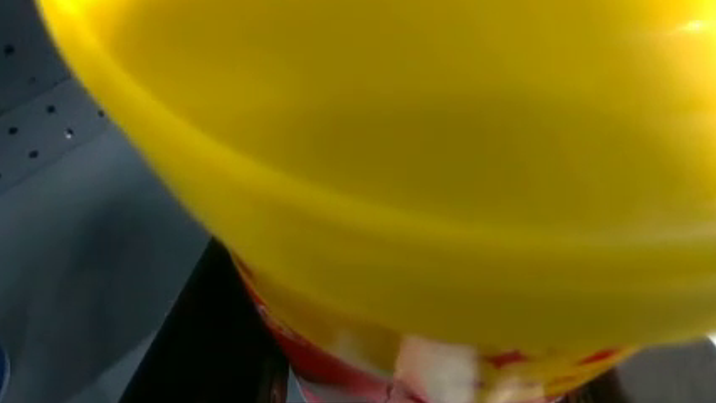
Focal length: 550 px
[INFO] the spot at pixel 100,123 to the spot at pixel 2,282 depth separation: 55 mm
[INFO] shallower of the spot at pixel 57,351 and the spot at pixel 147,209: the spot at pixel 57,351
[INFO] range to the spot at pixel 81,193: 359 mm
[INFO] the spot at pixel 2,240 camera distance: 343 mm
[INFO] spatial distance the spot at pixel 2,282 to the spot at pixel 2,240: 31 mm
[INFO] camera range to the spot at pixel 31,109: 343 mm
